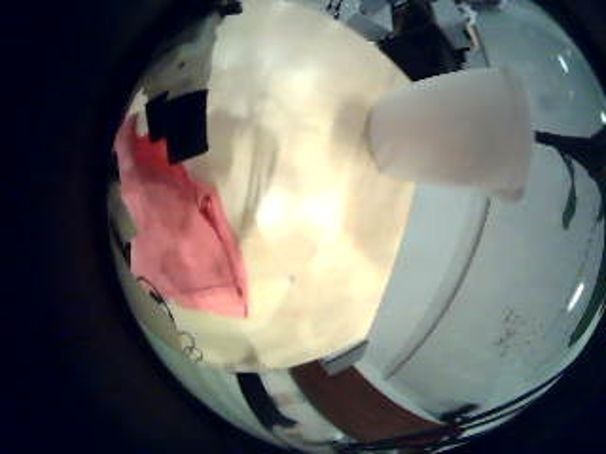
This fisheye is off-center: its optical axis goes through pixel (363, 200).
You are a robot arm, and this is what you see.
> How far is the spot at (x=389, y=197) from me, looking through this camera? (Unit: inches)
Roughly 10.8 inches.
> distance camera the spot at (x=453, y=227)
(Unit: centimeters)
Somewhere near 62.3 centimeters.
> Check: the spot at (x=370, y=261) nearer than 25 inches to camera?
yes
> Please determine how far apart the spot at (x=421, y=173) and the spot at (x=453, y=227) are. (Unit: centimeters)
The distance is about 60.6 centimeters.
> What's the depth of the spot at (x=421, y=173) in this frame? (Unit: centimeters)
17.6 centimeters.
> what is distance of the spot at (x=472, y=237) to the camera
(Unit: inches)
21.8 inches, roughly.
